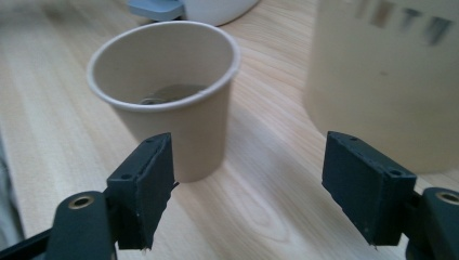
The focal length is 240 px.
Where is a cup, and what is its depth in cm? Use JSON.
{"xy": [162, 98], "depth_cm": 15.7}
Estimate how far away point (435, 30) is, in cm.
10.2
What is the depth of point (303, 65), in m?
0.246
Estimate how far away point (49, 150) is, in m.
0.183
